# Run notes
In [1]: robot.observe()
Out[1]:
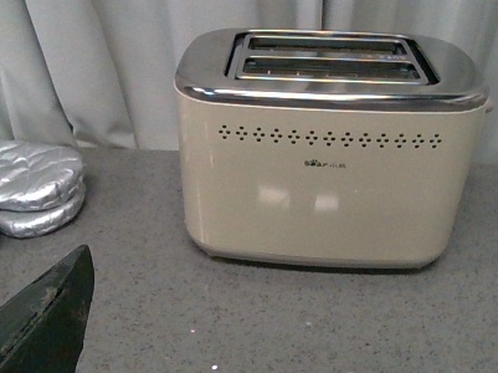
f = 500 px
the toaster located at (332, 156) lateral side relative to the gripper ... right
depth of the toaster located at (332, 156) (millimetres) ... 387
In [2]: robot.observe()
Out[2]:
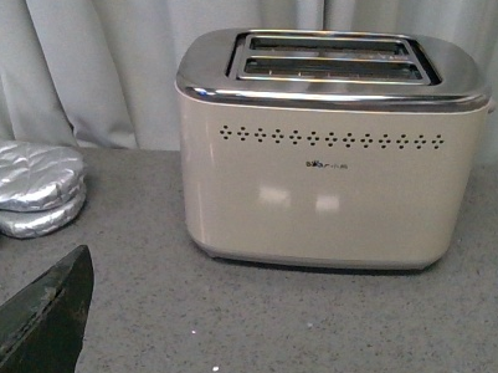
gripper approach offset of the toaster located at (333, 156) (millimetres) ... 255
